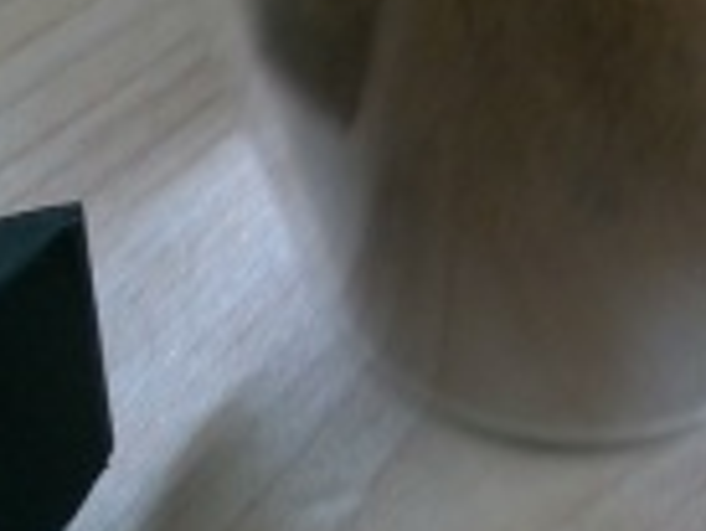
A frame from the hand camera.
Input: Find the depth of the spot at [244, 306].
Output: 10.0 cm or so.
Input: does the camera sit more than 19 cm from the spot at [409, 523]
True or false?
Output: False.
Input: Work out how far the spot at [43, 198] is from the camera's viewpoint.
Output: 10.6 cm.
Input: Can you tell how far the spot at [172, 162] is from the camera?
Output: About 10.6 cm from the camera.
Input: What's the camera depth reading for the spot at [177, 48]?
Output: I'd estimate 11.1 cm.
